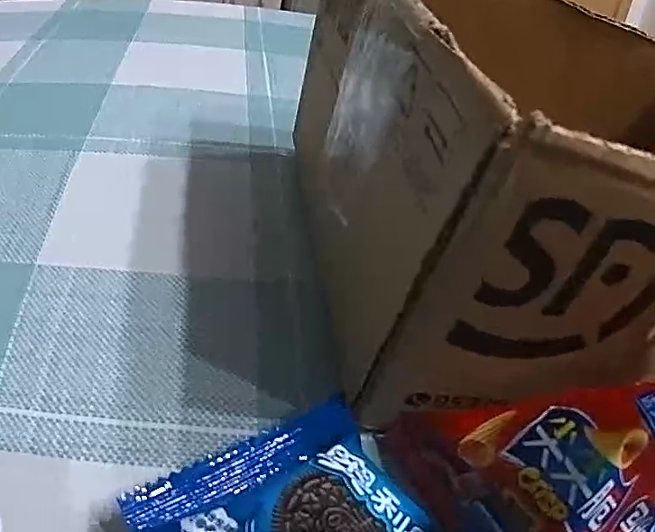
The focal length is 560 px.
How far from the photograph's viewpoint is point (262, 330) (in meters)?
0.219

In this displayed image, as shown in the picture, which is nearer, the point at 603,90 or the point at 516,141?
the point at 516,141

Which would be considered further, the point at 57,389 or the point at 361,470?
the point at 57,389

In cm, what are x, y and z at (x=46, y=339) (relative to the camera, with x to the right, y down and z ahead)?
(-10.5, 2.6, 18.8)

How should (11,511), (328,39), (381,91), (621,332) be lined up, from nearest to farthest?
(11,511)
(621,332)
(381,91)
(328,39)

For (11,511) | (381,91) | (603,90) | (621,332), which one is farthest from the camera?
(603,90)

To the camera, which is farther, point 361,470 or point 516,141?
point 361,470

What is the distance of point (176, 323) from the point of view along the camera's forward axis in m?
0.211

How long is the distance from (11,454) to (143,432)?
0.046 metres

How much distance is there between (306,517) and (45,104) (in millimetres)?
309

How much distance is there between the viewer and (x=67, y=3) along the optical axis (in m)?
0.479

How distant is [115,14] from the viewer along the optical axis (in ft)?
1.532

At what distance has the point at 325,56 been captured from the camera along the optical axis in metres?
0.255

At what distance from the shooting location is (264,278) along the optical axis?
0.241 meters

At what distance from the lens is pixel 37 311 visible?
0.197 m

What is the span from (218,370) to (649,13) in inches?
130.21

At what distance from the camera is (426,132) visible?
0.486ft

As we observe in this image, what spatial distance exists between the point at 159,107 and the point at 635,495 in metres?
0.328

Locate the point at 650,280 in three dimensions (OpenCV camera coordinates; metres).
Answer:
(0.096, 0.001, 0.144)

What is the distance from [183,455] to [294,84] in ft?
1.006

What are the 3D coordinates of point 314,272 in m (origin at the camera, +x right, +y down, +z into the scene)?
(-0.006, 0.003, 0.252)

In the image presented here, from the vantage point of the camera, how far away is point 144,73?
372 mm

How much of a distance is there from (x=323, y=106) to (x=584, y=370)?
16.4cm
